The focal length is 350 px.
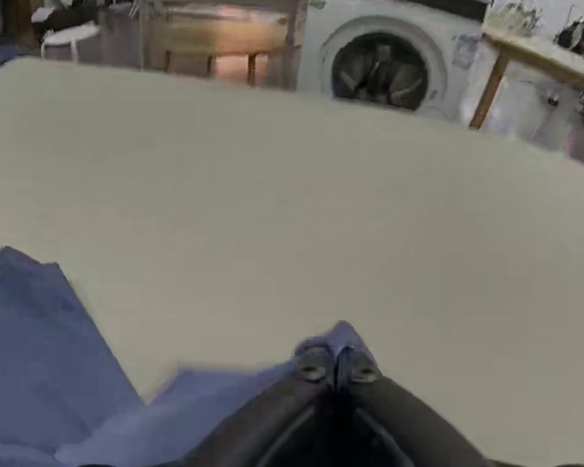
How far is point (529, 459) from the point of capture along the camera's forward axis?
213 millimetres

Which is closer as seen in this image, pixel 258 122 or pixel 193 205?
pixel 193 205

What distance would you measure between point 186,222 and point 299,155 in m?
0.209

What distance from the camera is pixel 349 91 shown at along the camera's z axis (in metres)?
1.210

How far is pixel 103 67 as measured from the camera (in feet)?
2.420

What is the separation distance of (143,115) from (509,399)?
2.179 feet

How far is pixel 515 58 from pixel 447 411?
3.879 ft

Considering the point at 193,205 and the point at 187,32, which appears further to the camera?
the point at 187,32

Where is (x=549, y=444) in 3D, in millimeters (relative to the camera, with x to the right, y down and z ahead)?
(222, 200, 219)

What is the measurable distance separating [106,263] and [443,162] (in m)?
0.521

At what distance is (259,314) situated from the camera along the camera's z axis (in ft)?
1.034

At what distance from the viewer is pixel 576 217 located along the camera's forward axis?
18.66 inches

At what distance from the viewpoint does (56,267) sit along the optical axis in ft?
0.989

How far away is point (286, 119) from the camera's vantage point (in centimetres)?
59.8

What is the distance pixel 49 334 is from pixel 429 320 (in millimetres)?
353

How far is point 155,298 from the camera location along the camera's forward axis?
313 millimetres

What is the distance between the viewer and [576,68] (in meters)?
0.848

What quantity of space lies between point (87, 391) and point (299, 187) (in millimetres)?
342

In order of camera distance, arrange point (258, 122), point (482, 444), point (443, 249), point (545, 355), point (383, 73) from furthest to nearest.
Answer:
1. point (383, 73)
2. point (258, 122)
3. point (443, 249)
4. point (545, 355)
5. point (482, 444)

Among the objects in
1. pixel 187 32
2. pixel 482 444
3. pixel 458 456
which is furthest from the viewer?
pixel 187 32

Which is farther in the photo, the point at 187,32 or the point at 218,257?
the point at 187,32

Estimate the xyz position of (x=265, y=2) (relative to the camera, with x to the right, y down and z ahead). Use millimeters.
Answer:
(-124, -862, 1120)

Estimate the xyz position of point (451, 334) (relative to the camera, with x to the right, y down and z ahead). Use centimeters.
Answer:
(15.4, 10.2, 31.0)
